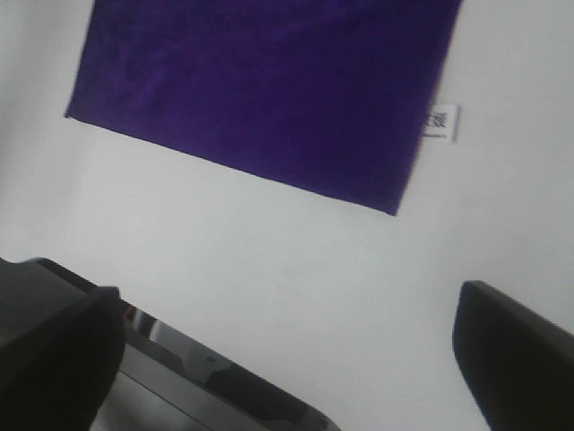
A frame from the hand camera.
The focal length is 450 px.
<question>How deep is the towel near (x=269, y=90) relative to the fingertips, in the gripper's pointing direction (centimetres)?</question>
<answer>The towel: 24.3 centimetres.</answer>
<question>Q: in the gripper's frame, how should the end effector translate to align with the towel (centimetres)?</question>
<answer>0.8 centimetres to the left and 2.9 centimetres up, roughly.</answer>
